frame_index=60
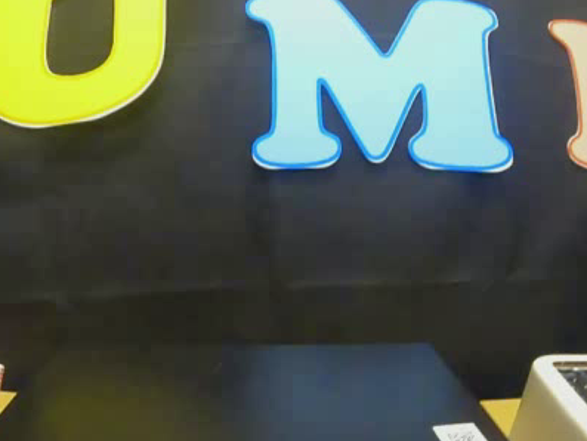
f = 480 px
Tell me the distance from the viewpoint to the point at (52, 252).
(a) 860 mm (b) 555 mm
b

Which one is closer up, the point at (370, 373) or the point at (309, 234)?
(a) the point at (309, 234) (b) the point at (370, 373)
b

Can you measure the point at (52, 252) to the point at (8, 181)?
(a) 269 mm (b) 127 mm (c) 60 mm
b

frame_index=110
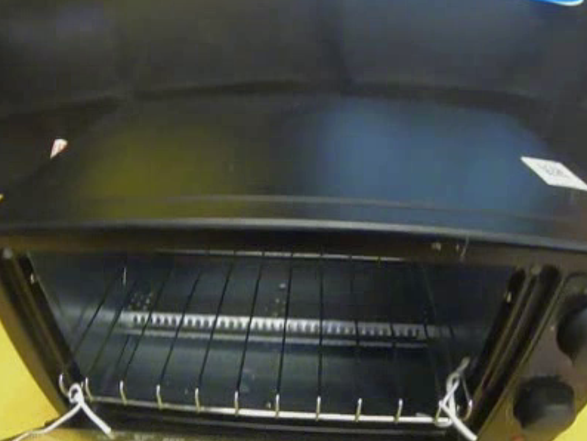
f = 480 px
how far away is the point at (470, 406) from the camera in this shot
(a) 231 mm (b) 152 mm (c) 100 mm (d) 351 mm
a

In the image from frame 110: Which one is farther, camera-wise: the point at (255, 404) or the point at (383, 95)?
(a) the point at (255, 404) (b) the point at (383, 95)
b

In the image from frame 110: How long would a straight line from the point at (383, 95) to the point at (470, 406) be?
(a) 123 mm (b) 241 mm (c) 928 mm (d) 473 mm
d

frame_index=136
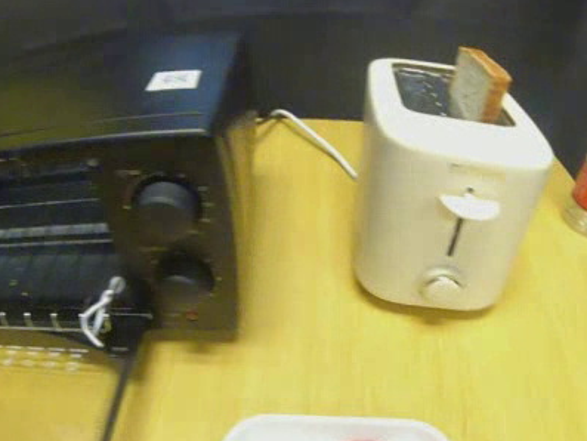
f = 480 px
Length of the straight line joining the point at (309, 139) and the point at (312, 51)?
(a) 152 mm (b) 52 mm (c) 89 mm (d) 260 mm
a

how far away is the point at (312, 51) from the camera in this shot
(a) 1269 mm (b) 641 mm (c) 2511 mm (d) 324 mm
b

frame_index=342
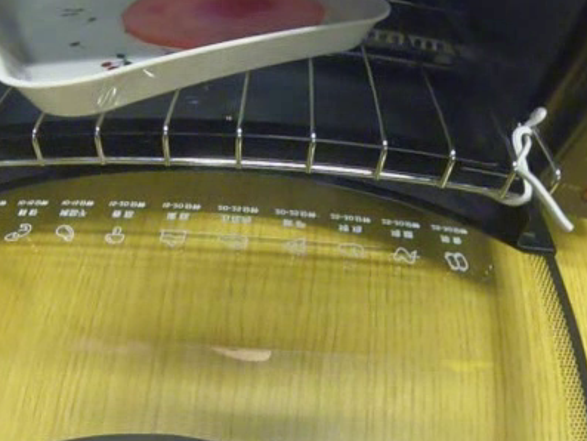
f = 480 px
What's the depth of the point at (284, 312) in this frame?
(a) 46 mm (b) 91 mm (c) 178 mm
c

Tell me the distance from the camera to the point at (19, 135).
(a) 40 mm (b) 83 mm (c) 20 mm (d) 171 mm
d

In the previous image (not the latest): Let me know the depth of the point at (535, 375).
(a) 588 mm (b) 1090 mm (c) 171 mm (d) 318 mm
d

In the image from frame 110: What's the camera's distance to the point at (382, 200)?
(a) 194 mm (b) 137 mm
a

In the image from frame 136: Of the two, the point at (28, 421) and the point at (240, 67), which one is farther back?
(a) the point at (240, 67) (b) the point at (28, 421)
a

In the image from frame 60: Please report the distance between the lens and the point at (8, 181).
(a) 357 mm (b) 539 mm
b

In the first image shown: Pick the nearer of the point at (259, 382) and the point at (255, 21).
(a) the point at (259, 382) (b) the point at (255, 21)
a

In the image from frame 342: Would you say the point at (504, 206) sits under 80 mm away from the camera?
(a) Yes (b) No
b

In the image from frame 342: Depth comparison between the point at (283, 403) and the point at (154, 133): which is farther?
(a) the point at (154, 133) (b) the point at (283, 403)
a

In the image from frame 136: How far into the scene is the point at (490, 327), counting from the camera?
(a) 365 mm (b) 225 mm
a

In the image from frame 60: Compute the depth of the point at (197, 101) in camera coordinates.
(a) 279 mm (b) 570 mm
b

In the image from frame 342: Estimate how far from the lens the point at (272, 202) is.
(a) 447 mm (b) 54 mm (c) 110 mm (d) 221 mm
d

